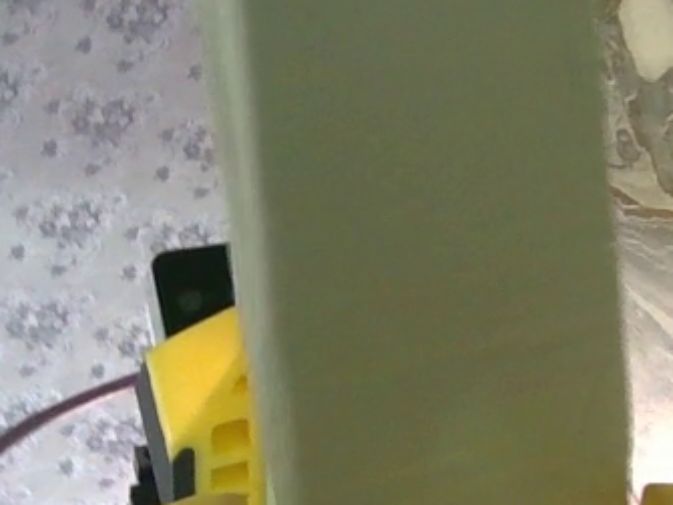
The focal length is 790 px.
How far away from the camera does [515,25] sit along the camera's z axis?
7.4 centimetres

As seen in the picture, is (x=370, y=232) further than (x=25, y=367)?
No

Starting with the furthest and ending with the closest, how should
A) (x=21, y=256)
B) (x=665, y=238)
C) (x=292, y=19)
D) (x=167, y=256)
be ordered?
(x=21, y=256) → (x=167, y=256) → (x=665, y=238) → (x=292, y=19)

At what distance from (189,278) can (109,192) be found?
378 mm

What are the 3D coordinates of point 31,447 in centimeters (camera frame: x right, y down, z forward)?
(-24.9, 16.0, 68.5)

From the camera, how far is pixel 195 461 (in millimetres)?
211

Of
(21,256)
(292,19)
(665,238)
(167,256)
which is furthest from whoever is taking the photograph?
(21,256)

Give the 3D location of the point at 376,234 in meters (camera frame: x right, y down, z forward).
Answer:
(0.004, -0.002, 0.074)

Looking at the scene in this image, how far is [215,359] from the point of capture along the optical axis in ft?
0.689

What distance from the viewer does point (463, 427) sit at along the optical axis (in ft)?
0.261

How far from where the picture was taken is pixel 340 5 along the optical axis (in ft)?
0.230

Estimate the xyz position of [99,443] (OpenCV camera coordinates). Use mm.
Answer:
(-196, 159, 689)

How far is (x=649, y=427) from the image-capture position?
0.225 meters

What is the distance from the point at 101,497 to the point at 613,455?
2.226ft

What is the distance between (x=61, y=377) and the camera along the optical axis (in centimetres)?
68.0

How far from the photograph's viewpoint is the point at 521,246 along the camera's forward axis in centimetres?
7.8

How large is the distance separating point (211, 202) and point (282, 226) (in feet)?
1.988

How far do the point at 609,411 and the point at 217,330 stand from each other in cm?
14.4

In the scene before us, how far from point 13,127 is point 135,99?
95mm

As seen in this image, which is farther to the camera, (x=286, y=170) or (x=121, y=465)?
(x=121, y=465)

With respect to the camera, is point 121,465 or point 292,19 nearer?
point 292,19

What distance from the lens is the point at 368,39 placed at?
0.071m

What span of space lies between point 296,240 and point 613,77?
0.078m
